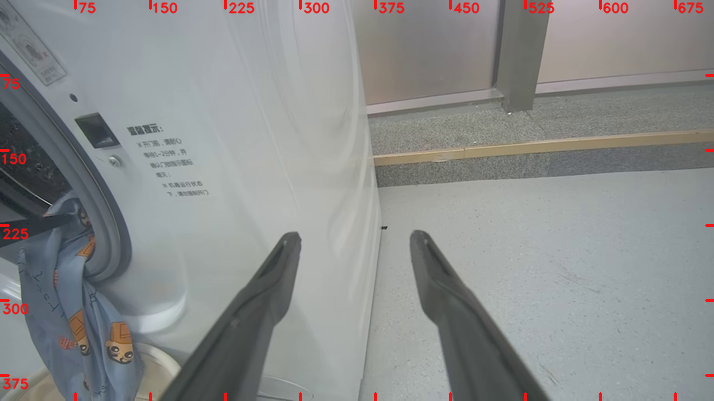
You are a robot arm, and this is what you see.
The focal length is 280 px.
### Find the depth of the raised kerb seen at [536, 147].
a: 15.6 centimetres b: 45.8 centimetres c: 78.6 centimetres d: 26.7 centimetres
c

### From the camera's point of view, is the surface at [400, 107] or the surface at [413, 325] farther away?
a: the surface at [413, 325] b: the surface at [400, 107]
b

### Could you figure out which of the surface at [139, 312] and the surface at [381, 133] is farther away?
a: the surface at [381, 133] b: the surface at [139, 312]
a

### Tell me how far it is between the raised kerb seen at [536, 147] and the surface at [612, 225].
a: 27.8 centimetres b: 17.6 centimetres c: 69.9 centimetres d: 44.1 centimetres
a

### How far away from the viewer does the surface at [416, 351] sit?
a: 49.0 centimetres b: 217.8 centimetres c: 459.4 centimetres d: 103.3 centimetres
a

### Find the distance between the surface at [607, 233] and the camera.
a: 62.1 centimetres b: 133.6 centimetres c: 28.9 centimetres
a

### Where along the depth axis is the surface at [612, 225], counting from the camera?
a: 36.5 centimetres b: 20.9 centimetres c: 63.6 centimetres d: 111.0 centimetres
c

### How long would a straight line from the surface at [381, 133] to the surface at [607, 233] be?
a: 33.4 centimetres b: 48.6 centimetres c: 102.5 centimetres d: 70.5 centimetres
d

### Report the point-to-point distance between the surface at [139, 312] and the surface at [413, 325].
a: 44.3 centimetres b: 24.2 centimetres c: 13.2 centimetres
a

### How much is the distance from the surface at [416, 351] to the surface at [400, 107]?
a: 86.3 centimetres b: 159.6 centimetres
a

